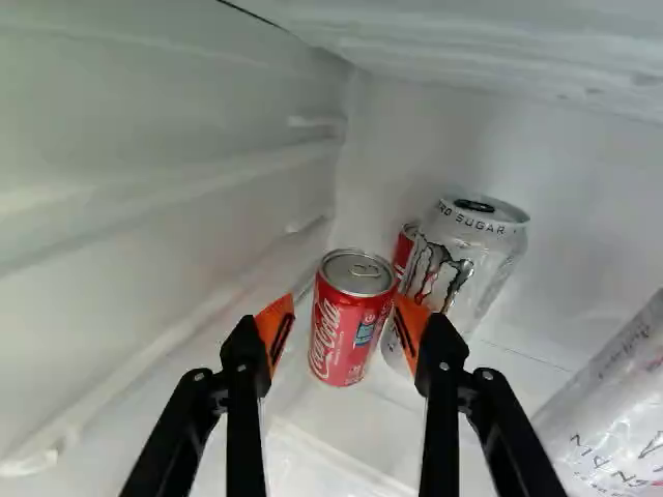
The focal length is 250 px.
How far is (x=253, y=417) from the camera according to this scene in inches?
3.87

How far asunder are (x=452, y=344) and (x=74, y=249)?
16.3cm

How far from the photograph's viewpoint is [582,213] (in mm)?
195

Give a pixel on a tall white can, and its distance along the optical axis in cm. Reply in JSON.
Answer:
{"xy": [455, 260], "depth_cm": 14.5}

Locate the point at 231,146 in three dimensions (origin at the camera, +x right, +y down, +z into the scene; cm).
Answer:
(-5.8, -6.0, 12.9)

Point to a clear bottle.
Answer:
(621, 405)

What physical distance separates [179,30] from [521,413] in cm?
20.1

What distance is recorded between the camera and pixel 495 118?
0.191 metres

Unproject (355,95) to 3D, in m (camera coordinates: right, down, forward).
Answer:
(0.012, -0.149, 0.222)

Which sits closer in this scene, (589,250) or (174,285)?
(174,285)

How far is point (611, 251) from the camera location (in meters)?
0.198

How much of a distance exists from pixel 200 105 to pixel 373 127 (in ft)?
0.525

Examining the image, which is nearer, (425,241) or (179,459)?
(179,459)

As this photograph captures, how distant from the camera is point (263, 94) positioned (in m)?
0.137

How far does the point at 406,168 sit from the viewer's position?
0.757ft

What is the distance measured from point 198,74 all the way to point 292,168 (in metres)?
0.086

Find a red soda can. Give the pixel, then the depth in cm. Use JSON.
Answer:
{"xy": [351, 322], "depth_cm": 15.6}

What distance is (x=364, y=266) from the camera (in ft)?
0.565

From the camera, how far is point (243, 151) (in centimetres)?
13.7

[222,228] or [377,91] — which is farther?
[377,91]

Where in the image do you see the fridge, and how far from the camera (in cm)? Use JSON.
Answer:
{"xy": [507, 128], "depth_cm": 19.1}
